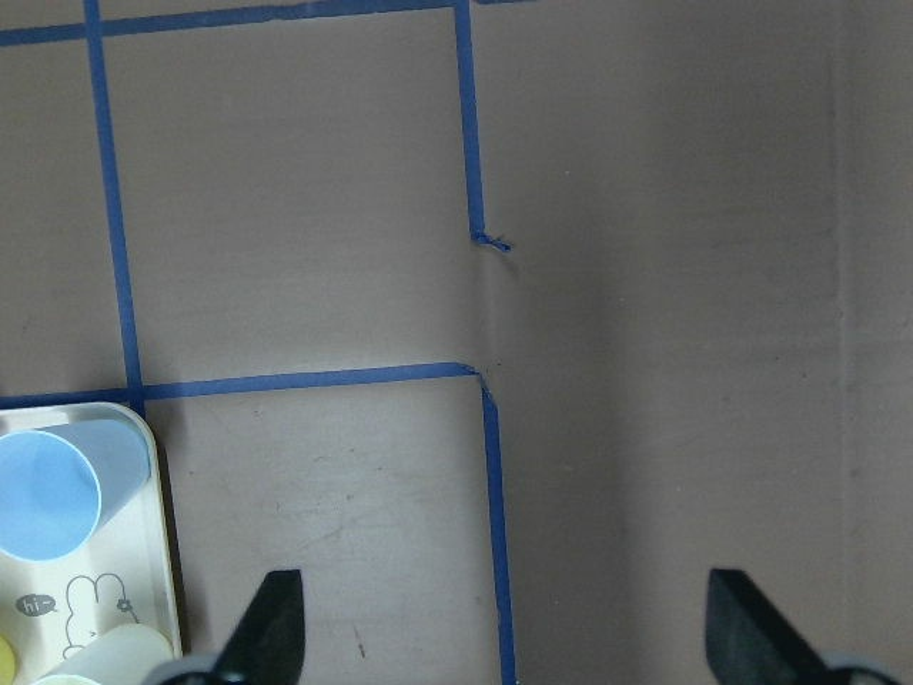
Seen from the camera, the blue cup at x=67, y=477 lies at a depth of 44.4cm.
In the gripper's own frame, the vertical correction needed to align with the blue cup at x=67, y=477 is 6.2cm down.
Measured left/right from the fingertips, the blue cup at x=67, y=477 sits 27.8cm left.
